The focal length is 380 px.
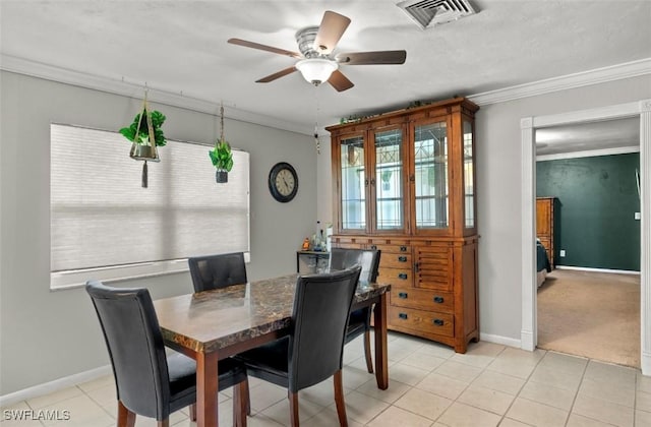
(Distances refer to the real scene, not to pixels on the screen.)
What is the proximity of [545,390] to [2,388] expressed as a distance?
3.77m

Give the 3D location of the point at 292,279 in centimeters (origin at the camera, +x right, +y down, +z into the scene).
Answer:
(-27, 53, 305)

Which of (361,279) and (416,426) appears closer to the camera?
(416,426)

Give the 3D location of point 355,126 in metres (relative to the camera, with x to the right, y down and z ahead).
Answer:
(0.33, -0.95, 4.14)

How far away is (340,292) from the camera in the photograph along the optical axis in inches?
81.2

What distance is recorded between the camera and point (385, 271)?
154 inches

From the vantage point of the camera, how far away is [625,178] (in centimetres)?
707

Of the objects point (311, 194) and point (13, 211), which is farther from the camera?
point (311, 194)

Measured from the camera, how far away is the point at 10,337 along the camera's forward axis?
2.64 meters

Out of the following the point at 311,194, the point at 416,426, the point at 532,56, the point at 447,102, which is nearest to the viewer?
the point at 416,426

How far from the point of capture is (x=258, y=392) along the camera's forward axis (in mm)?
2768

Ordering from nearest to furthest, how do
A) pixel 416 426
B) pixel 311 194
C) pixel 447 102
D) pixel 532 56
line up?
pixel 416 426 < pixel 532 56 < pixel 447 102 < pixel 311 194

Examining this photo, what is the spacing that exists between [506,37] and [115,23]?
2348 mm

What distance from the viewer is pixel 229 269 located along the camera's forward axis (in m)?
2.95

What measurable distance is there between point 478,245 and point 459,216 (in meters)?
0.54

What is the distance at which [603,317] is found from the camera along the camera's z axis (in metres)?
4.43

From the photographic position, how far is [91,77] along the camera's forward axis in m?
2.97

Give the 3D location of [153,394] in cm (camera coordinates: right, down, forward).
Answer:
(-77, 81, 170)

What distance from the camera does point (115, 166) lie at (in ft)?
10.4

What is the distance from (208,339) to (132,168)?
7.27 ft

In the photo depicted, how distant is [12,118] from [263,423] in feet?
8.82

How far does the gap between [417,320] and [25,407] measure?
10.3 feet

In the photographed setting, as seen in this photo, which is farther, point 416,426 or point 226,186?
point 226,186
